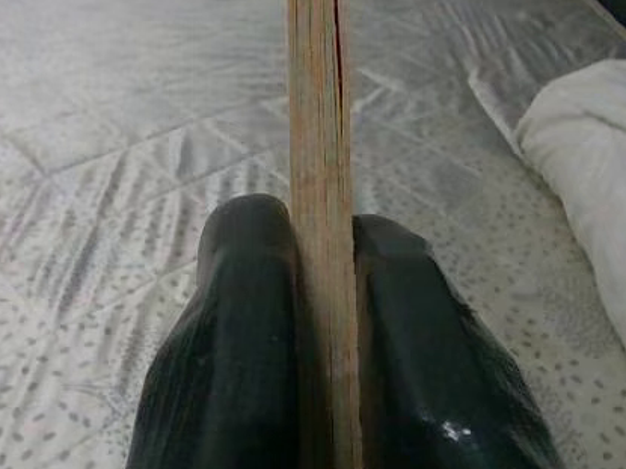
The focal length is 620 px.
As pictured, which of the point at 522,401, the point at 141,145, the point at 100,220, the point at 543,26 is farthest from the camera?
the point at 543,26

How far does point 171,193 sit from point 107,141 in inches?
4.87

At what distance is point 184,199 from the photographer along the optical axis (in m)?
0.627

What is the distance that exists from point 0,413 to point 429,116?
60.3cm

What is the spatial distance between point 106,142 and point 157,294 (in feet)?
0.797

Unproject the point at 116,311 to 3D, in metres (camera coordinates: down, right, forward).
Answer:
(0.064, -0.165, 0.513)

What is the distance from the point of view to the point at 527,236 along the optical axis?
2.173 ft

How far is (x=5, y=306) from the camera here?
0.501 m

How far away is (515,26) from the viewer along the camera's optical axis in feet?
3.456

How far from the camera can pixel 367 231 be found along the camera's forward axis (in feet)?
0.285

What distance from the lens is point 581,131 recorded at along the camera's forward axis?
63.6 cm

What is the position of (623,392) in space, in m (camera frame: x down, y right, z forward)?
(0.129, 0.254, 0.532)

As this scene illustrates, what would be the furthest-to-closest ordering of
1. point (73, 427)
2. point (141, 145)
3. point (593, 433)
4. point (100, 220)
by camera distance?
point (141, 145) → point (100, 220) → point (593, 433) → point (73, 427)

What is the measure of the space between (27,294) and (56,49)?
46.4cm

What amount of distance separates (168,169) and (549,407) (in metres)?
0.429

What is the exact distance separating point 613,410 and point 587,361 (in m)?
0.047

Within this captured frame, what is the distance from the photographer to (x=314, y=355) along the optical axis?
0.264 feet

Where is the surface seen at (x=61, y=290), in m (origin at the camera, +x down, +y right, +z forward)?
(0.048, -0.218, 0.521)

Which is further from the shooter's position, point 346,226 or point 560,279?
point 560,279

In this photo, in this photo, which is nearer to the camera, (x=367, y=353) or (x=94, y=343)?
(x=367, y=353)

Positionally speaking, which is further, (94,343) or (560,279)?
(560,279)

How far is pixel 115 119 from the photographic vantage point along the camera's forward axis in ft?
2.363

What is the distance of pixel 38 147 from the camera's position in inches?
26.16
